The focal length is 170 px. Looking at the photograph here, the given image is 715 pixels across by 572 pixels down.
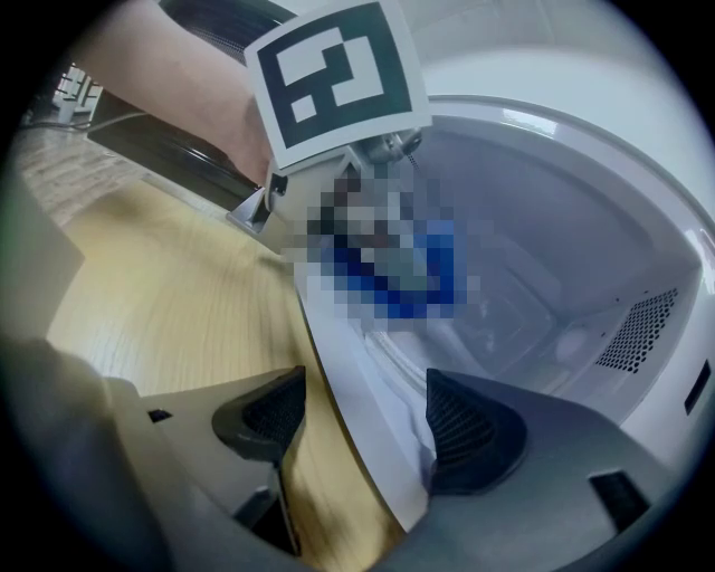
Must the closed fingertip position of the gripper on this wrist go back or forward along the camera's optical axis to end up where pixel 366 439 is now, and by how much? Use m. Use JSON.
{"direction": "back", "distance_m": 0.028}

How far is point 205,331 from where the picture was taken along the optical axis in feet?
0.288

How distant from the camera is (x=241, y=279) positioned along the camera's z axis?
14.1cm

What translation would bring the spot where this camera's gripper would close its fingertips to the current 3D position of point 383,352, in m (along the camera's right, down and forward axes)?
(0.026, 0.000, 0.020)

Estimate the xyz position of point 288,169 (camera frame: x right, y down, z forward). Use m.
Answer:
(-0.038, -0.062, 0.077)

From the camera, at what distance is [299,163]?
0.244 ft

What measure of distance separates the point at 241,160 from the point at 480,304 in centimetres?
39.2

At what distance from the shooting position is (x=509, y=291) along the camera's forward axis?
24.1 centimetres

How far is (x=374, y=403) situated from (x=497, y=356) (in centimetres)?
27.3

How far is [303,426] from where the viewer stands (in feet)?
0.289

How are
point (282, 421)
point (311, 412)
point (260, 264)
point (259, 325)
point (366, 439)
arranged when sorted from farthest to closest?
point (260, 264)
point (259, 325)
point (311, 412)
point (366, 439)
point (282, 421)

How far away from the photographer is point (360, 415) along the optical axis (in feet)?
0.286

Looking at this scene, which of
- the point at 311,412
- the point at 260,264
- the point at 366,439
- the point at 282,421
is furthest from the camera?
the point at 260,264

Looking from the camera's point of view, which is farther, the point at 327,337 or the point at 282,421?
the point at 327,337

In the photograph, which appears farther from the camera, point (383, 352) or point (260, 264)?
point (260, 264)

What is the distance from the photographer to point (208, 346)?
0.274ft

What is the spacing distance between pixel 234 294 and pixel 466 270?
1.208 feet

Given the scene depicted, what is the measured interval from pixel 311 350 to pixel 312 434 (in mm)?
68

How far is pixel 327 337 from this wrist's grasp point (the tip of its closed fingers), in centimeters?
2.8

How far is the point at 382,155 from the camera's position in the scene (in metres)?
0.082

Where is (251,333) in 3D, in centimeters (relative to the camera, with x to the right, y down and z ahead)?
(-8.3, 3.8, 11.4)

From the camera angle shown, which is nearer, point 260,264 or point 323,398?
point 323,398

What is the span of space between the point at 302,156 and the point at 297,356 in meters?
0.138

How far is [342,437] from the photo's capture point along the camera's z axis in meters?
0.096

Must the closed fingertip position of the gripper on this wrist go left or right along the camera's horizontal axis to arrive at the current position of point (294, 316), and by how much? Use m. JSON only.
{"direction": "left", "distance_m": 0.056}

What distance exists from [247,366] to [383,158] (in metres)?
0.156

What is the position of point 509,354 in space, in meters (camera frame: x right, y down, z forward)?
(0.252, 0.118, 0.215)
